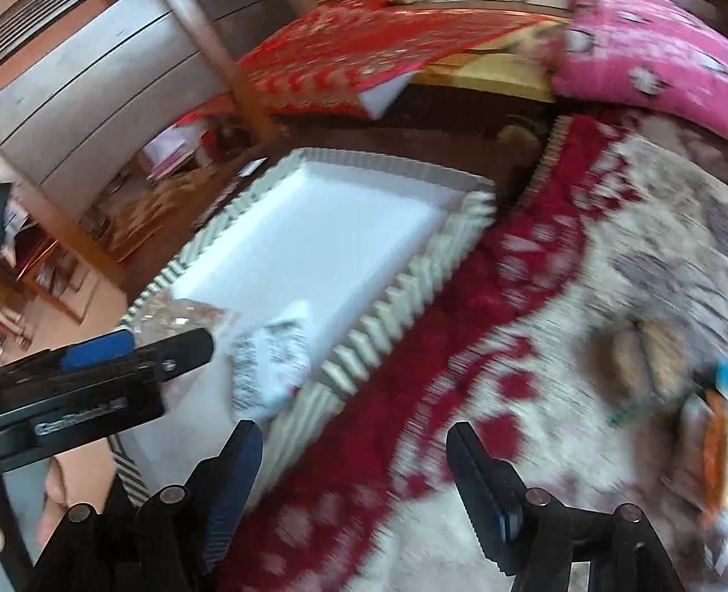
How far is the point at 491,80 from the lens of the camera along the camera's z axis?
42.4cm

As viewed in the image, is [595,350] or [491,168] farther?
[491,168]

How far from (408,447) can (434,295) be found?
0.100m

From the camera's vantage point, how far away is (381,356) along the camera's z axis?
21.0 cm

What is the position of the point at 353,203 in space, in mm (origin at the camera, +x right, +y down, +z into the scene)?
(-9, -88, 316)

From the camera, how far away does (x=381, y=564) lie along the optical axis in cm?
15.0

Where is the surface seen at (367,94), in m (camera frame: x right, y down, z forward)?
(0.009, -0.365, 0.546)

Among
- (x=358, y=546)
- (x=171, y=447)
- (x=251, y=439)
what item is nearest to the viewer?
(x=251, y=439)

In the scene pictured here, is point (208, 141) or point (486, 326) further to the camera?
point (208, 141)

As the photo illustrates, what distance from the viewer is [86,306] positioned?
1.309m

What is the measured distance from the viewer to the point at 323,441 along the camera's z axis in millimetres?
218

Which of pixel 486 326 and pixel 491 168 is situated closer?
pixel 486 326

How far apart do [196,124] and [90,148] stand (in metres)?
1.310

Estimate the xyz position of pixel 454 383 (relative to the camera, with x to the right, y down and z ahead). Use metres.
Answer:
(0.058, 0.055, 0.210)

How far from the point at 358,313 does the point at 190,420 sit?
0.489 feet

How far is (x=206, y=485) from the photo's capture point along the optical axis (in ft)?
0.235

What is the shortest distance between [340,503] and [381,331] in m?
0.109

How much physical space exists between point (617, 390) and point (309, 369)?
0.192 metres

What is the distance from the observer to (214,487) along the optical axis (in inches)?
2.80

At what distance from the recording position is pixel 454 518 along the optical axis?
0.154m

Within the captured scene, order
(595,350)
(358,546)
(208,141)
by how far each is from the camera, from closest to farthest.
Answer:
(358,546) < (595,350) < (208,141)

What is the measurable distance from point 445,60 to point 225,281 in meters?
0.530

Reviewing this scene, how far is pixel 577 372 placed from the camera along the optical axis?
0.180 metres
